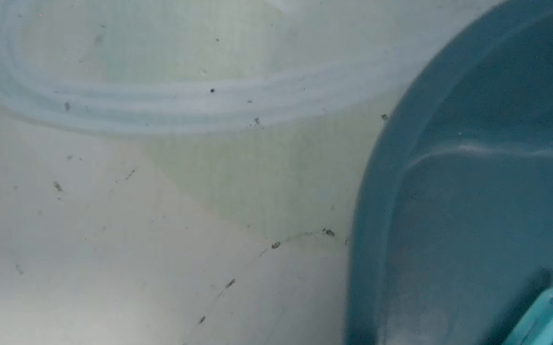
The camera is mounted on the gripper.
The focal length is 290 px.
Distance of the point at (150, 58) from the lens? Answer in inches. 5.0 in
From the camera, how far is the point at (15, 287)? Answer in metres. 0.126 m
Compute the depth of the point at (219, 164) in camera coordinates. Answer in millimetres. 121 mm
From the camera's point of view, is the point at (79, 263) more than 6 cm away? yep
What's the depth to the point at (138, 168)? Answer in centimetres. 12.5 cm
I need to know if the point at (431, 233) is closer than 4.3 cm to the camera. nope
